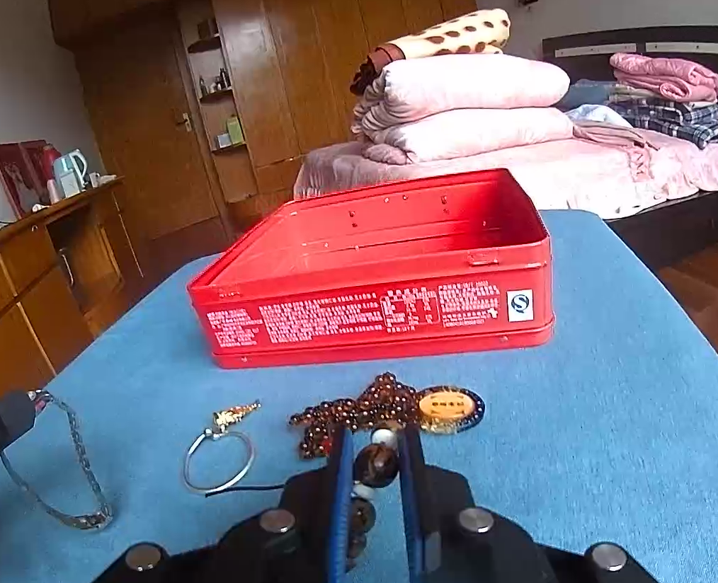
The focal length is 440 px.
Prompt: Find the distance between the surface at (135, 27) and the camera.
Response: Roughly 3.04 meters.

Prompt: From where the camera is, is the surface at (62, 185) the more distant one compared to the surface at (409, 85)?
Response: Yep.

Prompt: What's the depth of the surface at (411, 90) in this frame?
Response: Roughly 1.12 meters.

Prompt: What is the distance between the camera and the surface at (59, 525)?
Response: Roughly 0.19 meters.

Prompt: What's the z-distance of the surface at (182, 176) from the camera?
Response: Roughly 3.68 meters.

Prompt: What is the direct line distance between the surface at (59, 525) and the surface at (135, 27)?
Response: Roughly 4.26 meters.

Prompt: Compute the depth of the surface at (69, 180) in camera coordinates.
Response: Roughly 1.68 meters.

